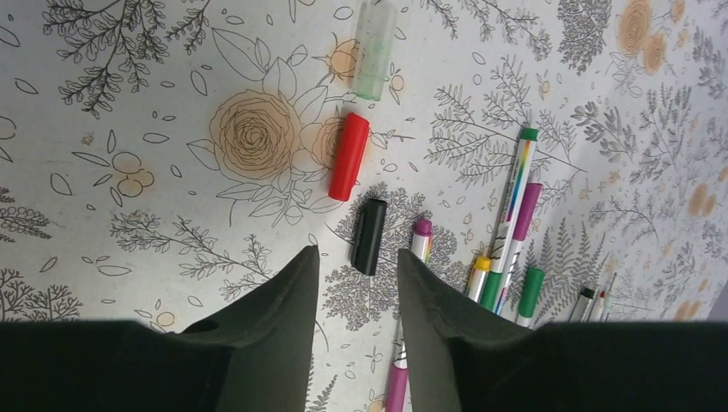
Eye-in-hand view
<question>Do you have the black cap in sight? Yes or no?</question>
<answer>yes</answer>
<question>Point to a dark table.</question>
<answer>I'd need a view that shows the dark table, and this one doesn't.</answer>
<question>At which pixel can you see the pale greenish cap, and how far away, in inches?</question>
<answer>column 373, row 51, 7 in</answer>
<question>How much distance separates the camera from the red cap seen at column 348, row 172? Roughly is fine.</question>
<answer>~7 in</answer>
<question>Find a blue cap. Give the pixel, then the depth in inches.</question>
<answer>I can't see the blue cap here.</answer>
